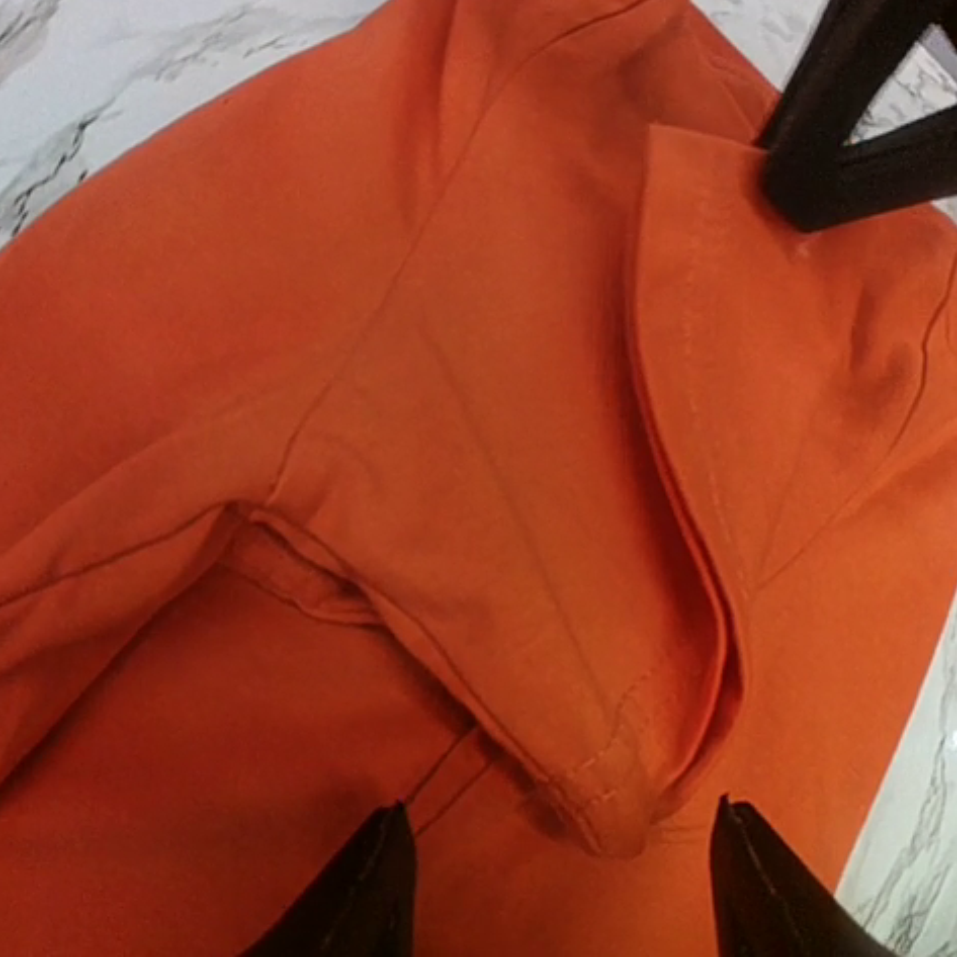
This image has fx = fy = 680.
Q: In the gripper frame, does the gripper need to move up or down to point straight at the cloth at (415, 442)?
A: up
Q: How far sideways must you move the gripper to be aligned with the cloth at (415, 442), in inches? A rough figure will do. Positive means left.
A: +1
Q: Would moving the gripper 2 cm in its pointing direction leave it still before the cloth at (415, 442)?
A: yes
